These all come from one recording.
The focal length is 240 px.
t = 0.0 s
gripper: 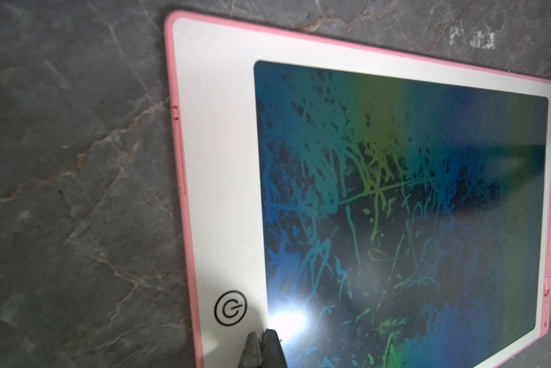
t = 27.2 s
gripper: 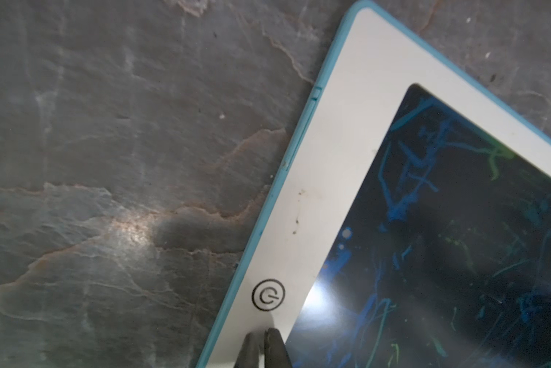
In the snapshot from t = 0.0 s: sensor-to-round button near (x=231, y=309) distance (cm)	9.1
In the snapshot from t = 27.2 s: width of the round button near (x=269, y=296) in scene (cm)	1.3
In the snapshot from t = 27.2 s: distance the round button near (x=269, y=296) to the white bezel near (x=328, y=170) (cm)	4.9
